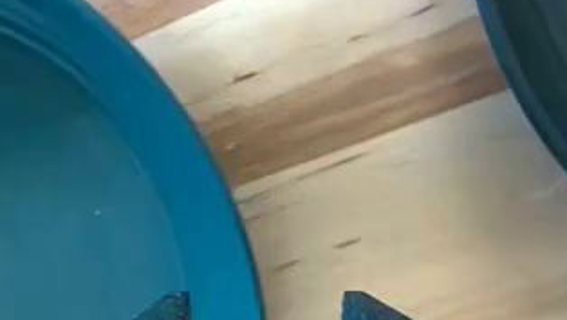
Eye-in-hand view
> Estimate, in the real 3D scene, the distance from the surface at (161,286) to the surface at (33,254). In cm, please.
about 3.8cm
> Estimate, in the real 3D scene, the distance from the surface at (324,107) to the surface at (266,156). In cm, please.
about 1.9cm
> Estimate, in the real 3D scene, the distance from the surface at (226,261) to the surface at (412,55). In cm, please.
about 6.5cm
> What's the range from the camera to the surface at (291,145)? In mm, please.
about 150mm
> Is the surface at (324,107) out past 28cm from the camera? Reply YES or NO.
NO
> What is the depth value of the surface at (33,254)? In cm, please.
about 15.6cm
